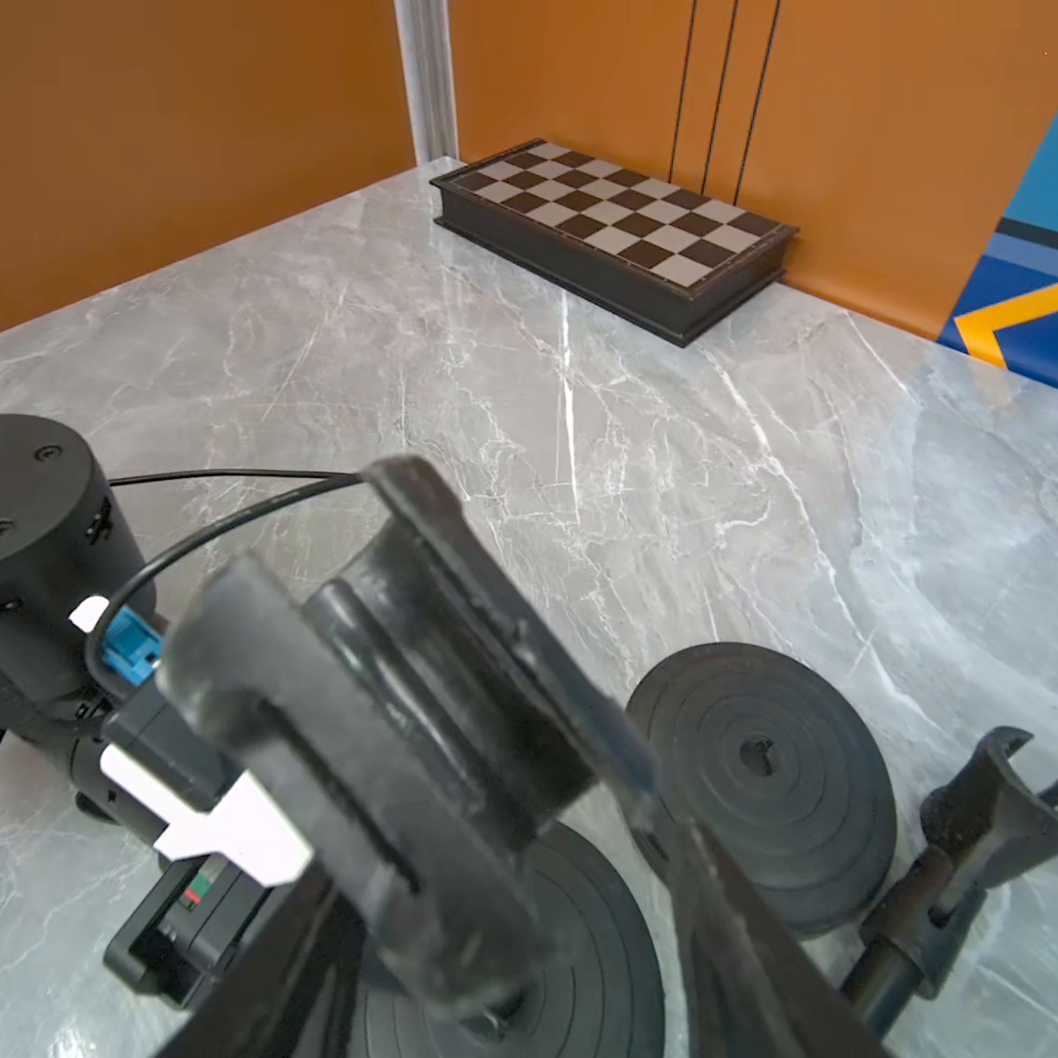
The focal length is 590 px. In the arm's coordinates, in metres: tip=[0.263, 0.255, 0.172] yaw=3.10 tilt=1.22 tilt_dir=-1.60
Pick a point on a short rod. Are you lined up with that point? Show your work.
Short rod: at (1005, 807)
Going straight down, the gripper lands at: (537, 1000)
Gap right in the image ~ 0.163 m
Gap up in the image ~ 0.047 m
Image right, in the arm's axes = (cos(yaw), sin(yaw)) = (cos(3.10), sin(3.10)) = (-0.999, 0.042)
Image up, in the arm's axes = (-sin(yaw), cos(yaw)) = (-0.042, -0.999)
Move = gap right * image right + gap up * image up = 0.163 * (-0.999, 0.042) + 0.047 * (-0.042, -0.999) = (-0.165, -0.040) m
New position = tip + move = (0.263, 0.255) + (-0.165, -0.040) = (0.098, 0.215) m
Distance to move = sqrt((-0.165)**2 + (-0.040)**2) = 0.170 m
Lined up (within 0.02 m)? 0.170 >= 0.02, so no
